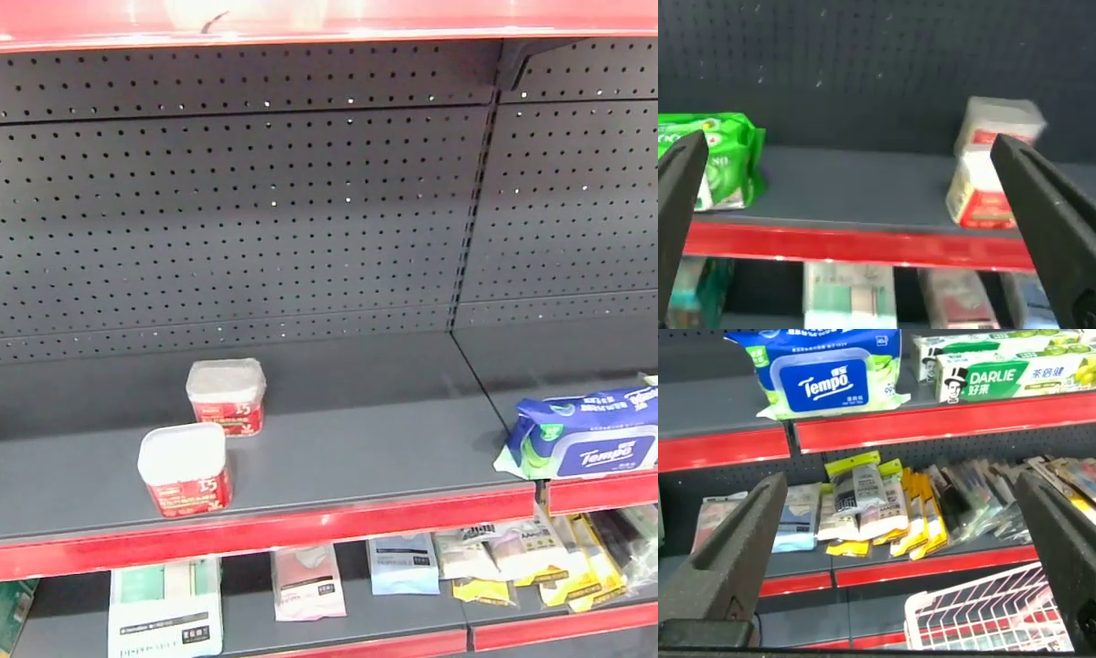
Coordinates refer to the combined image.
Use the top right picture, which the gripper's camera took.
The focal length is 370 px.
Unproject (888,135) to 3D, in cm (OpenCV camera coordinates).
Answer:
(1.5, -4.3, 56.6)

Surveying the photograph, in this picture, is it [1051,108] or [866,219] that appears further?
[1051,108]

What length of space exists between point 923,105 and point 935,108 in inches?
0.84

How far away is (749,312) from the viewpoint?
727 mm

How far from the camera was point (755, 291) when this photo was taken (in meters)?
0.761

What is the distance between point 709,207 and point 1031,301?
0.688m

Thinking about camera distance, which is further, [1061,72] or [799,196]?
[1061,72]

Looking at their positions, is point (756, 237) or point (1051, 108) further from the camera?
point (1051, 108)

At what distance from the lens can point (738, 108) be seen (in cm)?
57.3

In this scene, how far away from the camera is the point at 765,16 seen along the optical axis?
0.564 m

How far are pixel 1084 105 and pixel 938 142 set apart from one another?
1.024ft

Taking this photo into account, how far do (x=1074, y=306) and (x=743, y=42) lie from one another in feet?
1.980

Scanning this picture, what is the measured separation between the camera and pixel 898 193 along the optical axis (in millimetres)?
471

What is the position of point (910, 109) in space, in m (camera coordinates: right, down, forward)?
(0.054, -0.091, 0.632)

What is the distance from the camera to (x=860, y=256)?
16.77 inches

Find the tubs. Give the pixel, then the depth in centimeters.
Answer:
[985, 178], 40.8 centimeters

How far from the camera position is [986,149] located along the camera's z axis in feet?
1.451

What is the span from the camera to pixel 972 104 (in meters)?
0.511
